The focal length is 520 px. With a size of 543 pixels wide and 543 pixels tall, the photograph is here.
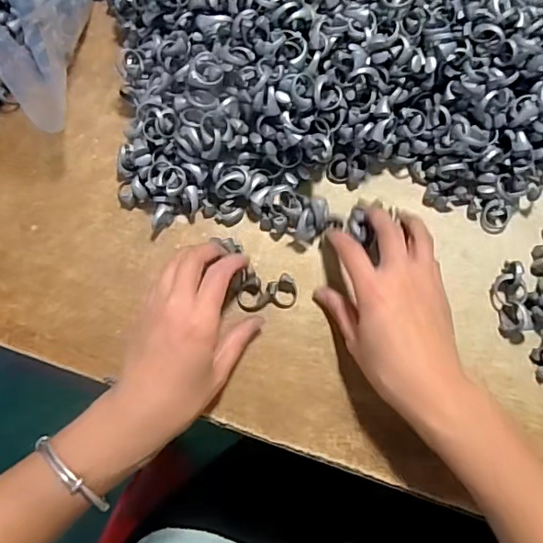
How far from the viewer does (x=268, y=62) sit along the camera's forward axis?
1.245 feet

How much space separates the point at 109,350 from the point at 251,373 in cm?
10.7

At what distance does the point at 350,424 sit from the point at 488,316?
0.449 ft

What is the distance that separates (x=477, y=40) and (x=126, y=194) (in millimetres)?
305

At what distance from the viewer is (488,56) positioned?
409 millimetres

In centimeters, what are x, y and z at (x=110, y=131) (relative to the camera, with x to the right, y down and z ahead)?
(-14.0, -12.1, 43.3)

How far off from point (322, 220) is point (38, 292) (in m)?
0.229

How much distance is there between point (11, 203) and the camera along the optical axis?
0.412 meters

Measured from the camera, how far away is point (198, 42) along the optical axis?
1.331 feet

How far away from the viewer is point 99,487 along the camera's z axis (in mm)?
334

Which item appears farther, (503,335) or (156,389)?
(503,335)

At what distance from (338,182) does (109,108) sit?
0.689 feet

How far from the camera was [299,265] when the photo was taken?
42.3 centimetres

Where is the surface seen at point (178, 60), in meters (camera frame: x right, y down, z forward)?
(-0.075, -0.172, 0.402)

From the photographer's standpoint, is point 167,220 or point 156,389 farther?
point 167,220

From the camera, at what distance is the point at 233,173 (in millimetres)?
406

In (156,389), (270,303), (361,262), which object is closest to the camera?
(156,389)

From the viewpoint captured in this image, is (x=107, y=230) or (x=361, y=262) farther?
(x=107, y=230)

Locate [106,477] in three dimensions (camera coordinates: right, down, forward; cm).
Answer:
(-10.3, 12.5, 33.5)

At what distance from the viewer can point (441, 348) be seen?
0.357 metres

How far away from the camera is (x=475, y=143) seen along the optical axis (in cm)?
40.4

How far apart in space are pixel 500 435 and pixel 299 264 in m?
0.175

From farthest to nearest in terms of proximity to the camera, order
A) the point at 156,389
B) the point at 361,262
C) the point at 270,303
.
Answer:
the point at 270,303 → the point at 361,262 → the point at 156,389
